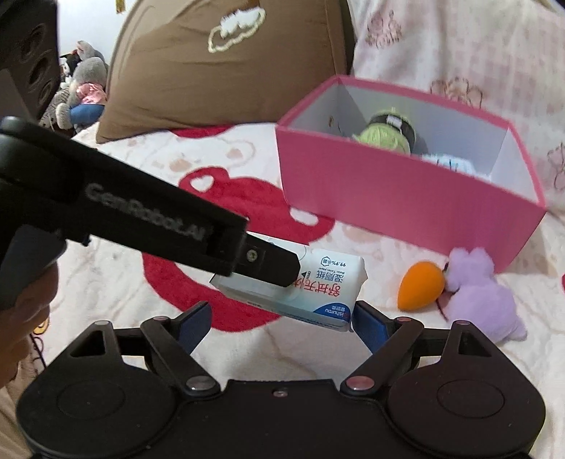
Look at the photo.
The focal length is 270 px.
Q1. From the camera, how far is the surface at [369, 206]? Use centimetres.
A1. 27.0

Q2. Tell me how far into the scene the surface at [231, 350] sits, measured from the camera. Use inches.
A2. 8.3

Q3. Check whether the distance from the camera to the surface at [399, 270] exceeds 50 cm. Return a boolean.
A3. False

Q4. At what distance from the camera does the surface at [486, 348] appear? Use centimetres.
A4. 6.1

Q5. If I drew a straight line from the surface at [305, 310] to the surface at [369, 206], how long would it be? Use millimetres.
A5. 179

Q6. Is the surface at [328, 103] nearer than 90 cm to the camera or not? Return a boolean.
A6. True

